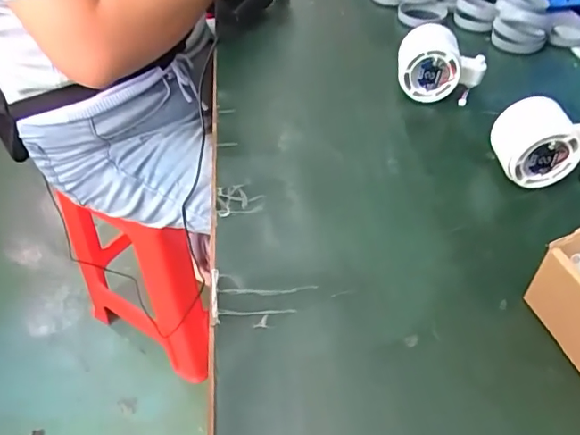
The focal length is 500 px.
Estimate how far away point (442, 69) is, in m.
0.479
